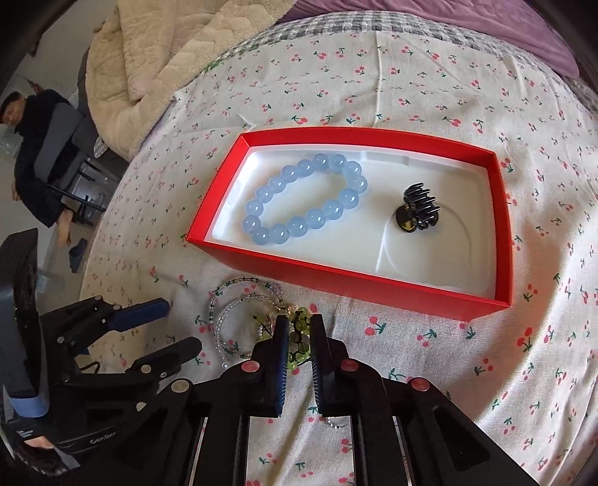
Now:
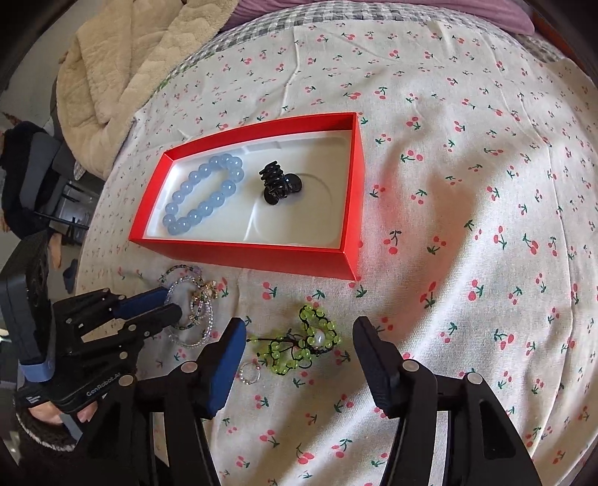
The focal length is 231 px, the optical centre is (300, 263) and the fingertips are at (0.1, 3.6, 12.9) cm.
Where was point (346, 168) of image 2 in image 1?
[486, 208]
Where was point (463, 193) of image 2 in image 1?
[551, 247]
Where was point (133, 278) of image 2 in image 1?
[172, 283]
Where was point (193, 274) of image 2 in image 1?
[270, 293]
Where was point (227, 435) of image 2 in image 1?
[298, 479]
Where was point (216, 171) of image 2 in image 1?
[320, 173]
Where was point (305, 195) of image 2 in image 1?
[441, 229]
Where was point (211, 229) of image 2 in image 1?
[323, 247]
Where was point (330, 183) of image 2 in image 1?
[466, 220]
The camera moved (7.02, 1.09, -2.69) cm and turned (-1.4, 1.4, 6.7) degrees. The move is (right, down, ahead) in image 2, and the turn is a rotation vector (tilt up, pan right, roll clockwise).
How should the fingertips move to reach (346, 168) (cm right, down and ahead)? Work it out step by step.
Same point in image 1: (486, 208)
Lens distortion: too large to triangulate
Depth by eye ≈ 12.7 cm
Right of the camera ≈ 2.8 cm
Down from the camera ≈ -5.6 cm
From the fingertips = (right, down, depth) - fingertips = (2.8, -5.6, 12.7) - (0.1, 3.6, 12.9) = (2.7, -9.2, -0.2) cm
Would the fingertips close on that exact spot? no
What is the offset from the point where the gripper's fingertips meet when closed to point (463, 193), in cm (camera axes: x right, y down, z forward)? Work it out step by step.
Same point in image 1: (551, 247)
Lens distortion: too large to triangulate
Depth by eye ≈ 12.2 cm
Right of the camera ≈ 11.0 cm
Down from the camera ≈ -4.7 cm
From the fingertips = (right, down, depth) - fingertips = (11.0, -4.7, 12.2) - (0.1, 3.6, 12.9) = (10.9, -8.3, -0.7) cm
Would the fingertips close on that exact spot? no
